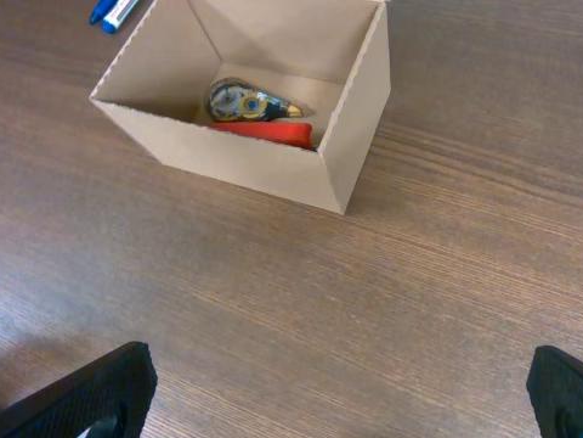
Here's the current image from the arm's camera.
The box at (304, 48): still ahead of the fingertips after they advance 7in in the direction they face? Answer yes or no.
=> yes
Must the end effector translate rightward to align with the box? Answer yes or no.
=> no
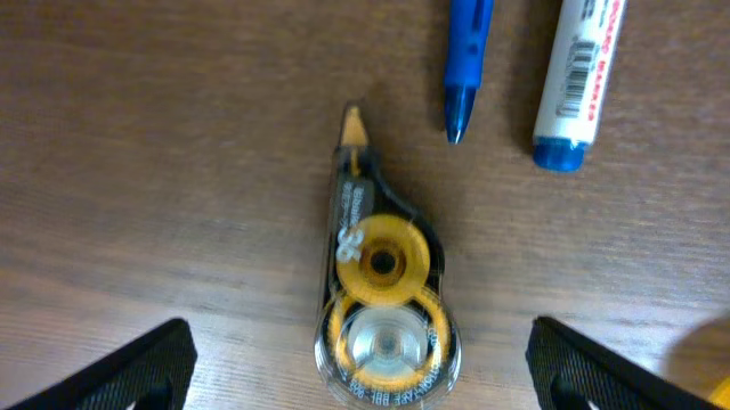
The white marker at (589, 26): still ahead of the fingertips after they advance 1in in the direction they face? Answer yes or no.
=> yes
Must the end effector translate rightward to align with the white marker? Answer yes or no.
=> yes
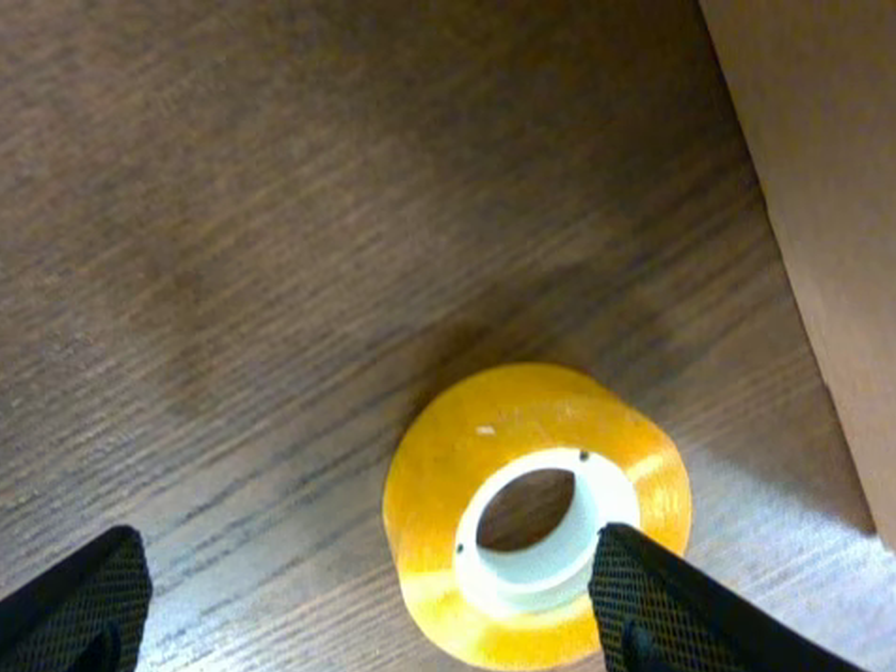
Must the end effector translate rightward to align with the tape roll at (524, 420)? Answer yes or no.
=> yes
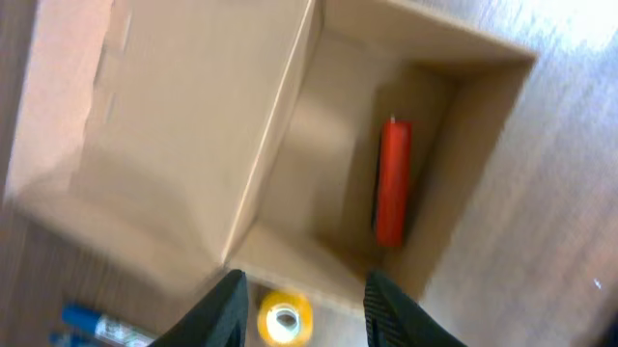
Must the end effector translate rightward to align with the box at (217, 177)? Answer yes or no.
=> no
